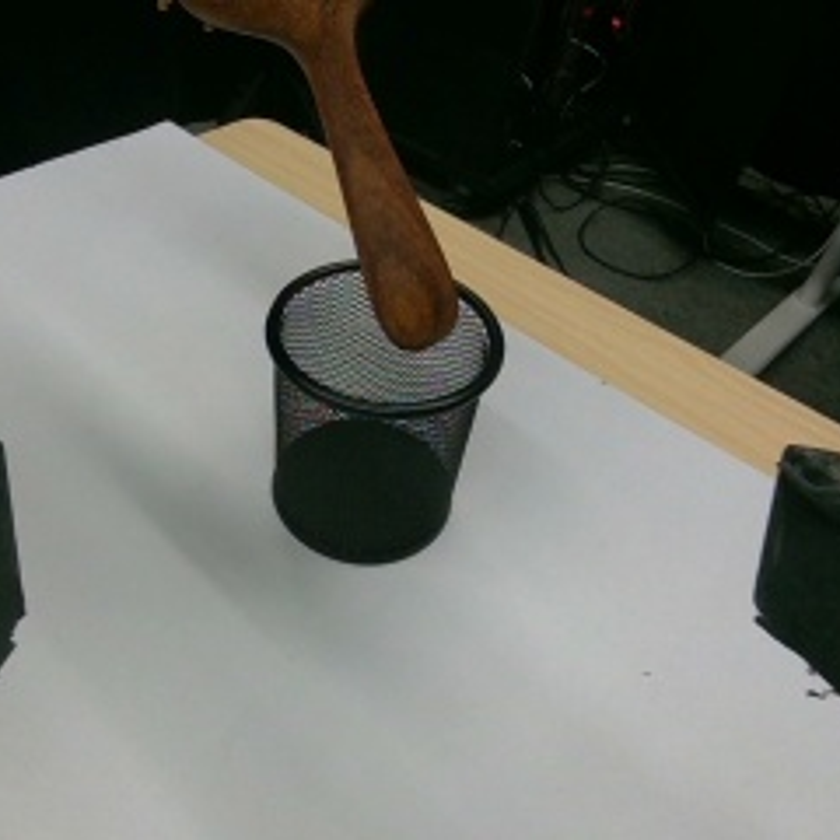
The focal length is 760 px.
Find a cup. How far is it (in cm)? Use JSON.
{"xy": [376, 379], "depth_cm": 32.8}
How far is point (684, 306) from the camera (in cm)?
153.8
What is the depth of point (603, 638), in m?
0.309
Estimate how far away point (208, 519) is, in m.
0.341
